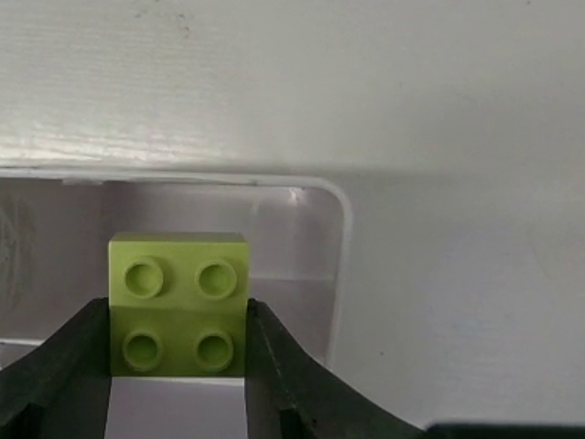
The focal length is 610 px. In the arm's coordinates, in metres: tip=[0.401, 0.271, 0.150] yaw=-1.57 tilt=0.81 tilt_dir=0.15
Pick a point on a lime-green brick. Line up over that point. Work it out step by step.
Lime-green brick: at (179, 298)
Where the gripper would land: (177, 316)
Error right in the picture ~ 0.003 m
Error up in the picture ~ 0.007 m
Picture right, in the arm's axes = (cos(yaw), sin(yaw)) = (cos(-1.57), sin(-1.57)) = (0.001, -1.000)
Picture up, in the arm's axes = (-sin(yaw), cos(yaw)) = (1.000, 0.001)
Move = error right * picture right + error up * picture up = 0.003 * (0.001, -1.000) + 0.007 * (1.000, 0.001) = (0.007, -0.003) m
Target = tip + move = (0.401, 0.271) + (0.007, -0.003) = (0.408, 0.268) m
Length of the move = sqrt(0.007**2 + (-0.003)**2) = 0.008 m
Lined up before the move (within 0.02 m)? 0.008 < 0.02, so yes
